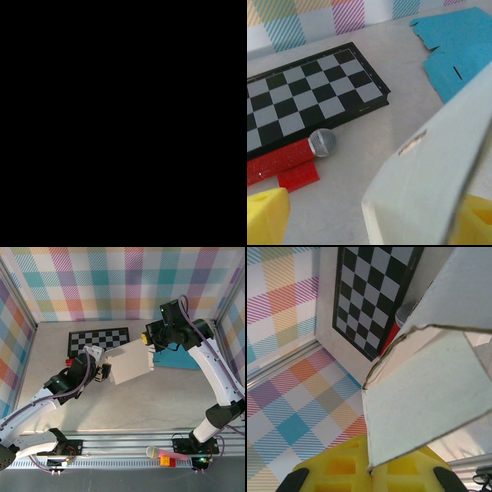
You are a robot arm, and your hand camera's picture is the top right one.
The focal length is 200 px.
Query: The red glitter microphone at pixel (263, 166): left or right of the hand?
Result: left
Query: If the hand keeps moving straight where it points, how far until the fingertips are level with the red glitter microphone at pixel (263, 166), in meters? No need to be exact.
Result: 0.19
